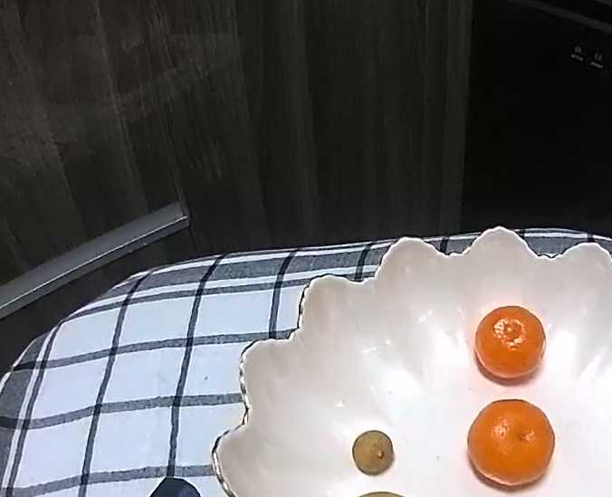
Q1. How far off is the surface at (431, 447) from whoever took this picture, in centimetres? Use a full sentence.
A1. The surface at (431, 447) is at a depth of 29.5 centimeters.

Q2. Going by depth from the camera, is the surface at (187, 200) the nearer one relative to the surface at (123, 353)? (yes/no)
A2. no

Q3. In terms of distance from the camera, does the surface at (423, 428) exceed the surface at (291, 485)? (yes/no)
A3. yes

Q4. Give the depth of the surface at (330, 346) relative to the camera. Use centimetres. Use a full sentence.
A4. The z-distance from the camera to the surface at (330, 346) is 32.1 centimeters.

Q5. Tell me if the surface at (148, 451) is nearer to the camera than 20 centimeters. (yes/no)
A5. no

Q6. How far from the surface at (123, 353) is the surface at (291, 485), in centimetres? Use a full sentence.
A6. The vector from the surface at (291, 485) to the surface at (123, 353) has a length of 18.6 centimeters.

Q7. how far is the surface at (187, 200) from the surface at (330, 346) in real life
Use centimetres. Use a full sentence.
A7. Going straight from the surface at (330, 346) to the surface at (187, 200) covers 38.8 centimeters.

